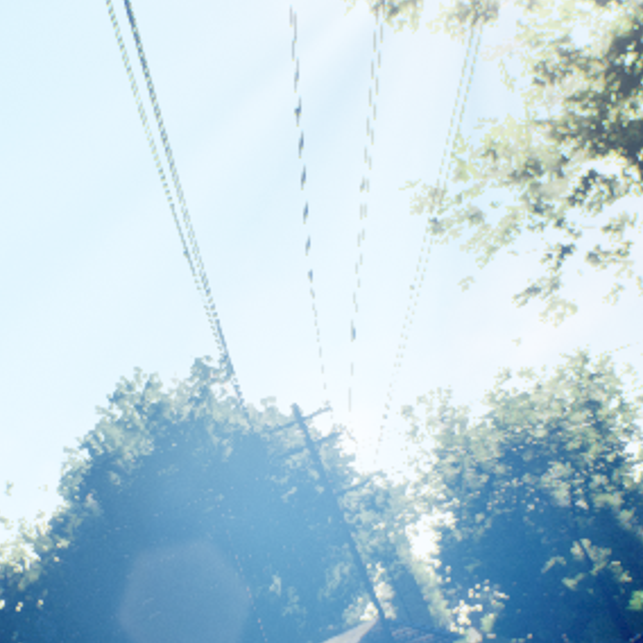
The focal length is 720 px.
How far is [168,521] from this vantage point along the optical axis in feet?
158

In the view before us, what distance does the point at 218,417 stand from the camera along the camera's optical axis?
59806 mm

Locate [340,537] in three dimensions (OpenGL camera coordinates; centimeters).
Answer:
(153, -2006, -6347)

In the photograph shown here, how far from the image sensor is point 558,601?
5755 cm

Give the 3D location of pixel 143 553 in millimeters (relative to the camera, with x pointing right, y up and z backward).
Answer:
(-12642, -16639, -47917)

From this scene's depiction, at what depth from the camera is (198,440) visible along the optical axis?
53.6m

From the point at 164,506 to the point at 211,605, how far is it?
7.46 m

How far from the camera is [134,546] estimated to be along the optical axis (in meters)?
47.8

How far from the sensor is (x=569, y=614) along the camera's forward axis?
2213 inches

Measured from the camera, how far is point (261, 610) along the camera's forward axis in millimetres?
48119

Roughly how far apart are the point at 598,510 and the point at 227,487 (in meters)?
40.1

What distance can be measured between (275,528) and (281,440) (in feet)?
25.9

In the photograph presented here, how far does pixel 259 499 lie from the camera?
54.7m

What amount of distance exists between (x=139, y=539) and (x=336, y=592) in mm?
16499

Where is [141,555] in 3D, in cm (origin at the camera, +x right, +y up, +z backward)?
(-1295, -1699, -4843)

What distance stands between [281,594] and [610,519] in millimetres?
40356

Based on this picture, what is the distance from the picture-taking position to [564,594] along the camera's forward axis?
5743cm
